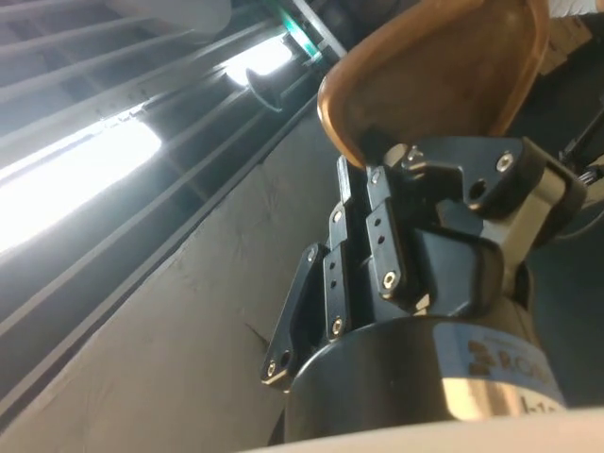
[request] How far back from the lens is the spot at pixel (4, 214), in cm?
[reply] 187.5
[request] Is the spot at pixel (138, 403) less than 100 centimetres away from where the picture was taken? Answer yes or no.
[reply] No
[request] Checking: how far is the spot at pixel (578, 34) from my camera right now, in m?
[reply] 3.088
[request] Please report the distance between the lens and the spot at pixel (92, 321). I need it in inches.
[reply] 78.0
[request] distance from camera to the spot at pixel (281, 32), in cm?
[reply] 441.2
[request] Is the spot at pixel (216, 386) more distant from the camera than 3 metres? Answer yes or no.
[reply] No
